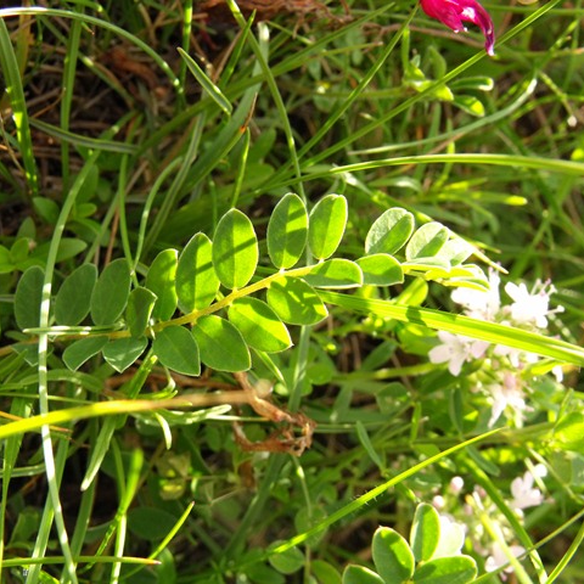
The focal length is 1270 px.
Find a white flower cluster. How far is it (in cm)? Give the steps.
Location: (501, 355)
Opposite edges: (489, 425), (511, 282)
Apparent span = √((511 - 489)² + (425 - 282)²) = 145 px
Physical span ≈ 2.1 cm
Depth = focal length · physical span / apparent span = 1270 · 2.1 / 145 = 18.4 cm
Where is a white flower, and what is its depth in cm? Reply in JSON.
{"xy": [456, 351], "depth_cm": 18.3}
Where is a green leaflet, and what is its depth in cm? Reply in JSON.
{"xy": [235, 250], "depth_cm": 15.5}
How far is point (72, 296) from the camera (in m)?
0.166
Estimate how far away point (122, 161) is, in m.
0.190
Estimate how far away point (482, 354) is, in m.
0.180
